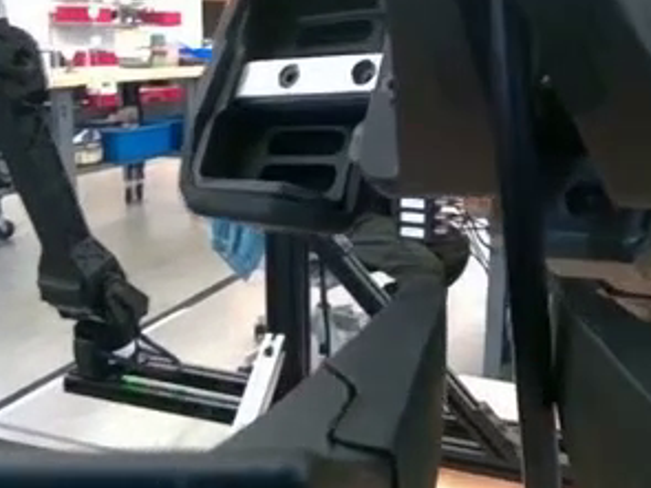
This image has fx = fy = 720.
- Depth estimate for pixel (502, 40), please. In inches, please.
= 3.4
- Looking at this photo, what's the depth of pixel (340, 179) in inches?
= 6.2
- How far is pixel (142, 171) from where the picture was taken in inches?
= 208.3
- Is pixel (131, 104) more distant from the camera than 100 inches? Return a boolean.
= true
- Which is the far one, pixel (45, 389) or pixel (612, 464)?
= pixel (45, 389)
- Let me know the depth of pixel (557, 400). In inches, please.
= 4.1
